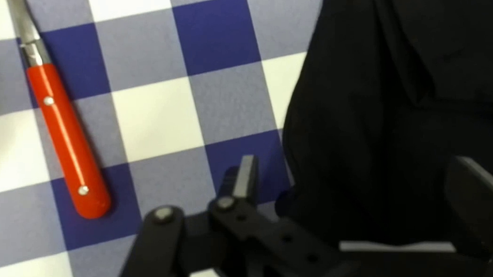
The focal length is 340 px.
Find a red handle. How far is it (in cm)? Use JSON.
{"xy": [90, 197], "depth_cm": 17.8}
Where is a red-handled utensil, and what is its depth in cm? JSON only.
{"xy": [70, 143], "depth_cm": 17.8}
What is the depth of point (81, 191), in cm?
17.7
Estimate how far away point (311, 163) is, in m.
0.188
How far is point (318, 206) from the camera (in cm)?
18.4
